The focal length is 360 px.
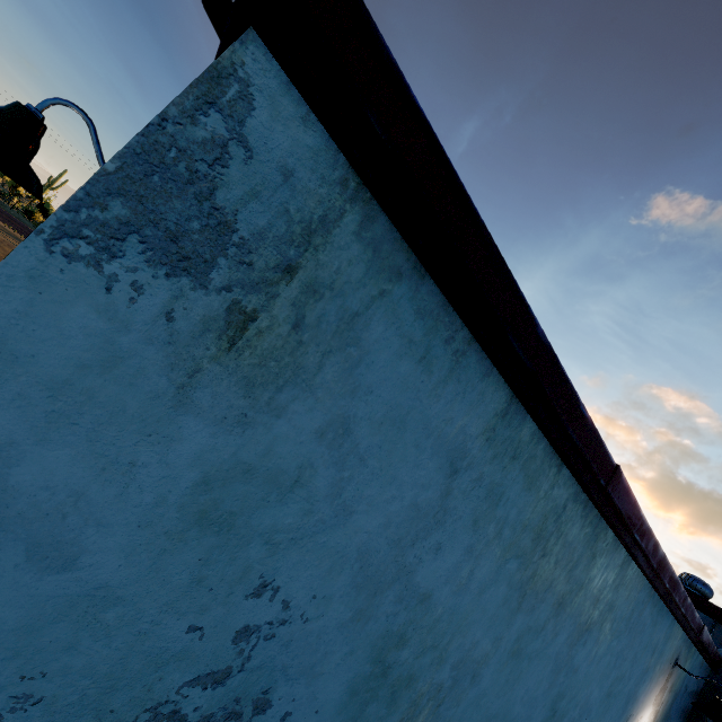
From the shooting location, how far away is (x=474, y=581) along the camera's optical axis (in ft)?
6.57

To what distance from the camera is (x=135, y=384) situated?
96 cm

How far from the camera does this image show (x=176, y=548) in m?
1.12

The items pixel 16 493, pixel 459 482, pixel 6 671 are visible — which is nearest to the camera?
pixel 16 493

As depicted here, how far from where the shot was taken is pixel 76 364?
888 mm

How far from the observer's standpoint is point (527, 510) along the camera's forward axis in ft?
6.96

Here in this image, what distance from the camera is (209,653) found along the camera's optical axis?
1.25 metres

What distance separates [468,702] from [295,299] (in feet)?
9.03

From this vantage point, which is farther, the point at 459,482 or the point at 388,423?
the point at 459,482

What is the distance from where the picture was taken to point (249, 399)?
113 cm

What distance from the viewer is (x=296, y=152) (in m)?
1.04

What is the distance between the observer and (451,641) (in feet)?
6.63

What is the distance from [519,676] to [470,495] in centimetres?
183

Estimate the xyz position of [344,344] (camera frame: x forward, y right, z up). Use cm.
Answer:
(126, -6, 6)

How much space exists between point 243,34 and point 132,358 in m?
0.87

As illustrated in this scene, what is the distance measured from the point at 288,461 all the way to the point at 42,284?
82cm

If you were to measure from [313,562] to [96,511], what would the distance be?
77 cm

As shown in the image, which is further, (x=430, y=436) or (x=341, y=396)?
(x=430, y=436)

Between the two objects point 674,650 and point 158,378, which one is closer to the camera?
point 158,378

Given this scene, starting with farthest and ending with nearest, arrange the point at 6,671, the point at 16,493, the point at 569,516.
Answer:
1. the point at 569,516
2. the point at 6,671
3. the point at 16,493

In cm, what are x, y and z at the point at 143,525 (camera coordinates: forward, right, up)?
(105, -63, -48)

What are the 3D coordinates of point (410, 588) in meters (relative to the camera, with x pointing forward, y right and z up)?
(1.73, 0.24, -1.09)

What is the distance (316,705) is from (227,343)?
1.66 meters
